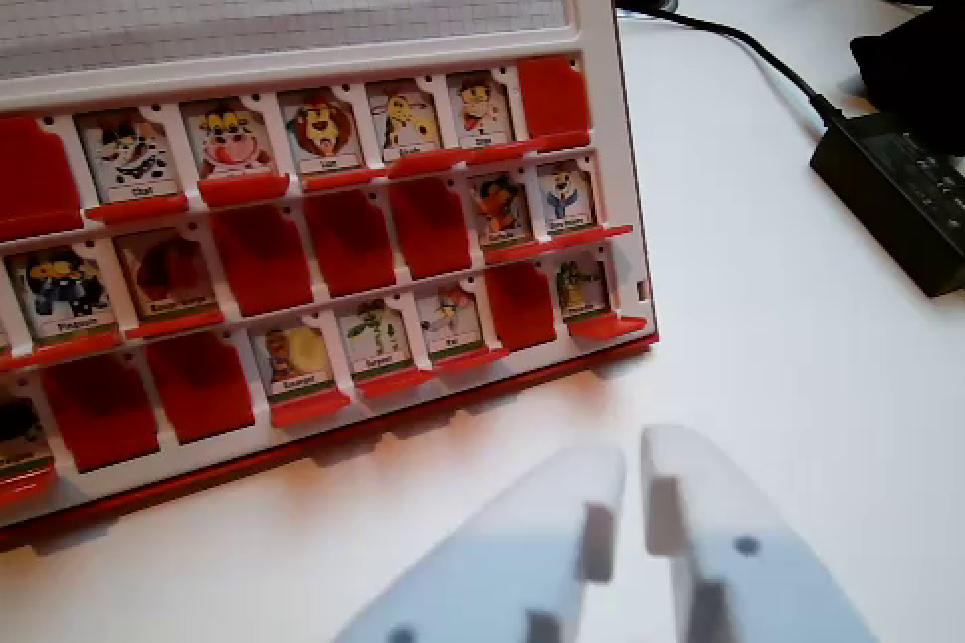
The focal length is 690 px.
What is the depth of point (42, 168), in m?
0.218
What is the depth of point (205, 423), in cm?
25.1
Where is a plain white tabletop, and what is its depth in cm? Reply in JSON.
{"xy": [856, 417], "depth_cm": 33.1}
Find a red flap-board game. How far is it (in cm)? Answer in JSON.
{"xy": [279, 237], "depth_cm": 25.0}
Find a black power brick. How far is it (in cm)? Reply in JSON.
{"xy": [914, 196], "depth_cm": 38.7}
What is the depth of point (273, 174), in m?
0.251
